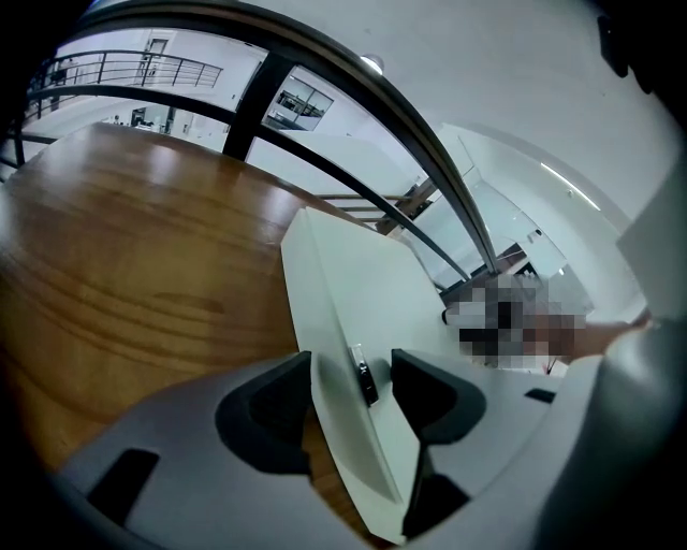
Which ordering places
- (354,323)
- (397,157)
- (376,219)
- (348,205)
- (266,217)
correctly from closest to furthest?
(354,323), (266,217), (348,205), (376,219), (397,157)

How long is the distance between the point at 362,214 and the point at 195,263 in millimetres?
2240

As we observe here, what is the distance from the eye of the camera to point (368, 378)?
0.291ft

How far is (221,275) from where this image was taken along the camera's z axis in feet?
0.40

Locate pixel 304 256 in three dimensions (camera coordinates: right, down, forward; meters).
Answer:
(-0.037, -0.016, 0.140)

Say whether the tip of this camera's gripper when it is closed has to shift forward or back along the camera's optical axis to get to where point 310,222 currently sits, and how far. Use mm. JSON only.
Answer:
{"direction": "forward", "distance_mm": 36}

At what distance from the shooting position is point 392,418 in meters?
0.08

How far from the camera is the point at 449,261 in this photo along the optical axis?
2.587 feet

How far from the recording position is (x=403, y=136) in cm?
30.6

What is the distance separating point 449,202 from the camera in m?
0.49

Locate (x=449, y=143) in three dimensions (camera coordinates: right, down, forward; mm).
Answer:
(1969, -2513, 2277)

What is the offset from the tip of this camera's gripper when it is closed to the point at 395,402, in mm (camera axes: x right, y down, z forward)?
(25, 32, -20)

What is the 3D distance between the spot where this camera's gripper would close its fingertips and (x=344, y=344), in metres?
0.01

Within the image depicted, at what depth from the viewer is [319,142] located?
4.404 ft

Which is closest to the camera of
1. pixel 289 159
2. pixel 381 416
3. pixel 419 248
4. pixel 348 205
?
pixel 381 416

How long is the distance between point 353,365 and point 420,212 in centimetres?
450.0

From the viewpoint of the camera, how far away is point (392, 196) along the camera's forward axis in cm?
198.7

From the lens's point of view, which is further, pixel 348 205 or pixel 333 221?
pixel 348 205

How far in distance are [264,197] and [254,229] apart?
8.0 centimetres

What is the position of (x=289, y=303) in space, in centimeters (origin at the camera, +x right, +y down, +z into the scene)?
(-5.5, 2.8, 15.2)

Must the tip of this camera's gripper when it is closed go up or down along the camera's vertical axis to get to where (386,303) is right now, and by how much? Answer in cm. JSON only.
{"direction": "up", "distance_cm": 2.8}

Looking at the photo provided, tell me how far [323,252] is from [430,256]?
13.021 feet

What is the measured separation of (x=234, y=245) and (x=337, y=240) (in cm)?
10.7

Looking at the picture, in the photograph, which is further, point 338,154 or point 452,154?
point 452,154

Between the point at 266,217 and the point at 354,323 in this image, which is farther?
the point at 266,217

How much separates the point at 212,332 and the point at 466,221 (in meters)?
0.79

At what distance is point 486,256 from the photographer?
0.79 metres
